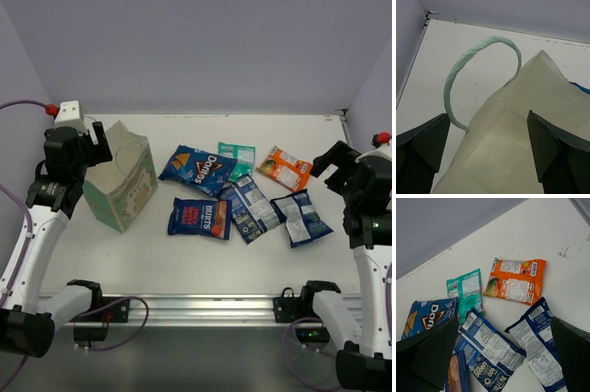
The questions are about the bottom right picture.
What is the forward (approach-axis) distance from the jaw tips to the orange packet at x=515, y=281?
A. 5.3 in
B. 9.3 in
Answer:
B.
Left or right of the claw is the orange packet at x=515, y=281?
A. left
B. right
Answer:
B.
